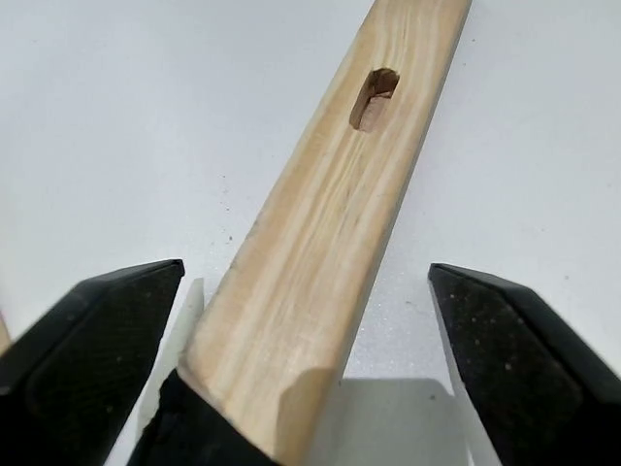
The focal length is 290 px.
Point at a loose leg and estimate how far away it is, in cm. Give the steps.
Pixel: (339, 194)
Edges: (274, 187), (387, 238)
Apparent size = sqrt((387 - 274)^2 + (238 - 187)^2) = 124 px
Real size ≈ 4.3 cm
Depth = focal length * real size / apparent size = 290 * 4.3 / 124 = 10.1 cm
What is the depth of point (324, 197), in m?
0.099
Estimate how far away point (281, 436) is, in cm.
7.2
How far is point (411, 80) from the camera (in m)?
0.114
